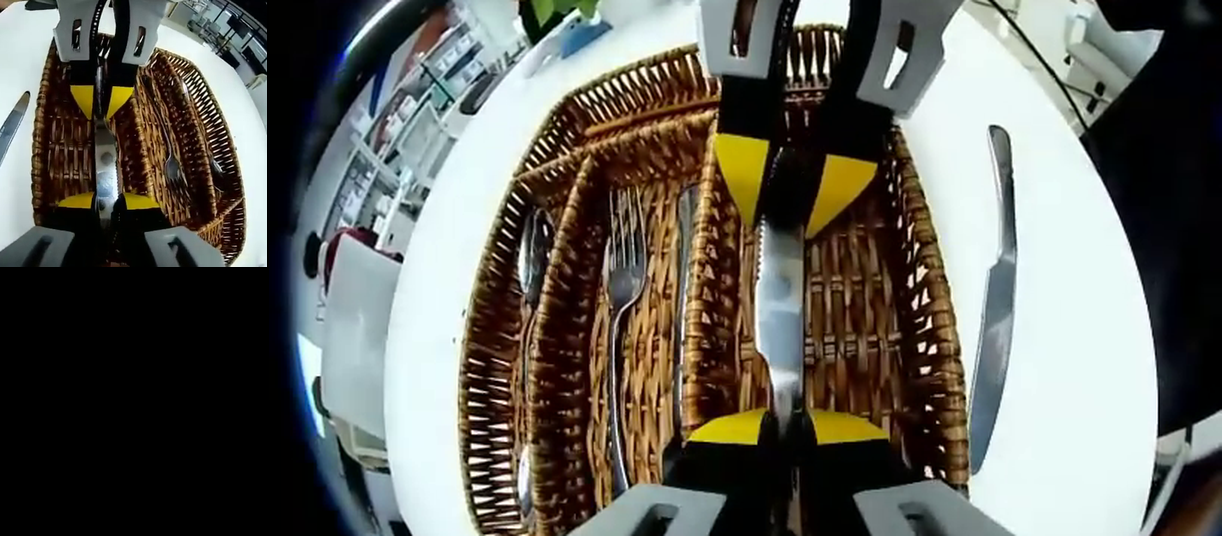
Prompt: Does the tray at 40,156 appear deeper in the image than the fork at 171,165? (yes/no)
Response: no

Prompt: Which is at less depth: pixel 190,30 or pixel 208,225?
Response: pixel 208,225

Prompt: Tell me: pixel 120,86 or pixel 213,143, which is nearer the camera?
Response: pixel 120,86

